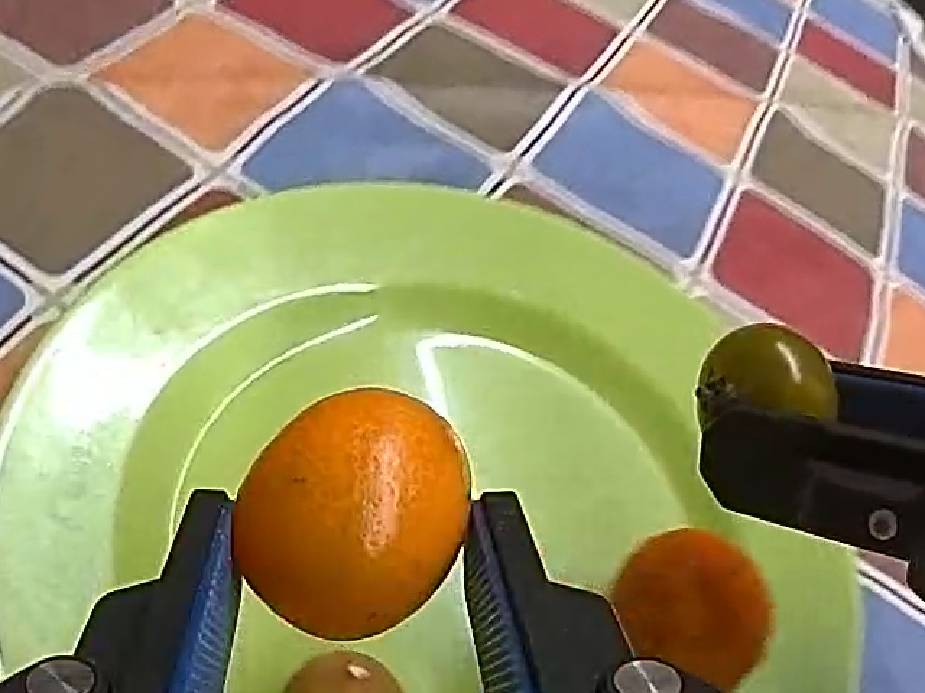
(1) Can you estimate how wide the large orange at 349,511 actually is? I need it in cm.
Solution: 3.3 cm
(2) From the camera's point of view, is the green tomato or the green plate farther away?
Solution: the green plate
